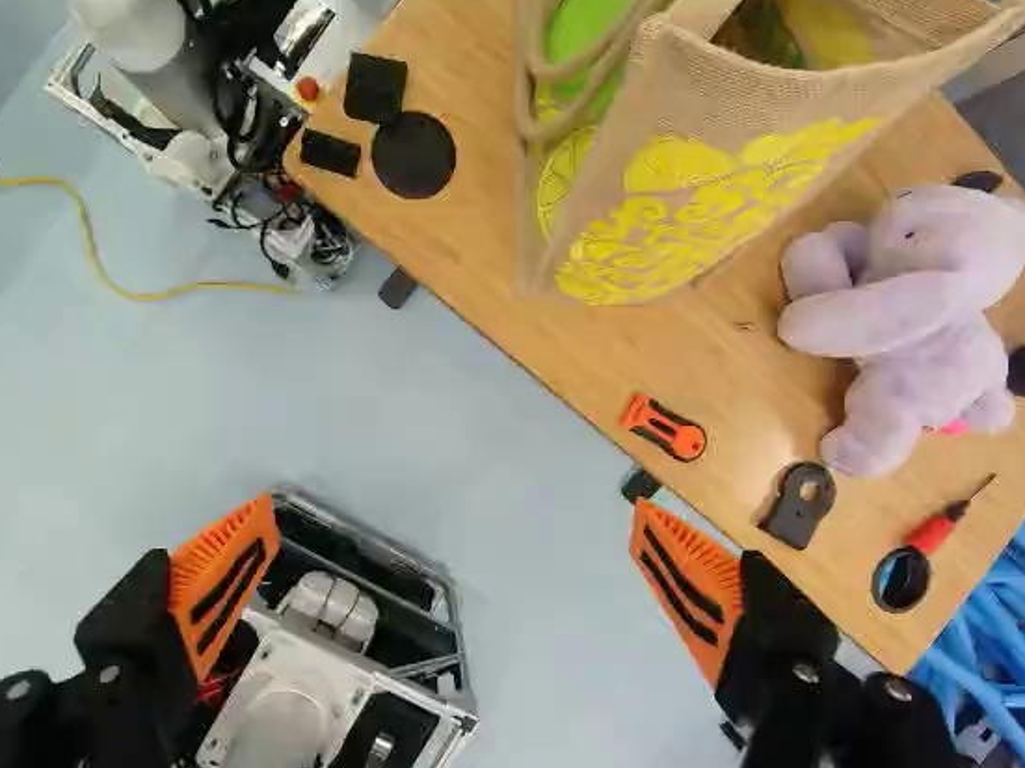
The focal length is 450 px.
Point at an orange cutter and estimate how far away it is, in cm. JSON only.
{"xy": [663, 430], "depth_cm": 54.2}
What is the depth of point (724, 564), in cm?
13.3
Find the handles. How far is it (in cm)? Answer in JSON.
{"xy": [678, 15], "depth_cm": 20.4}
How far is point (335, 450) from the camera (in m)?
1.213
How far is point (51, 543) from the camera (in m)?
1.187
